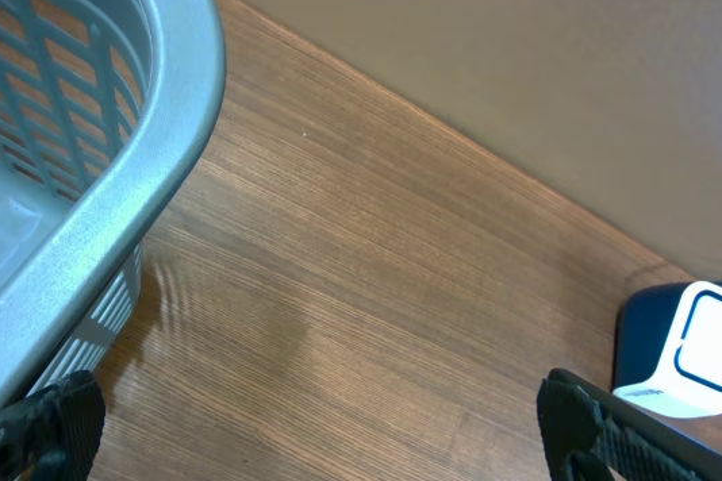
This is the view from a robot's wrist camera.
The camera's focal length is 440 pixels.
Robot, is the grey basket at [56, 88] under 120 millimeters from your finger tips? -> no
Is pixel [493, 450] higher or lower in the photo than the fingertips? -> lower
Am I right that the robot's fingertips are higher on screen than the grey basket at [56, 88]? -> no
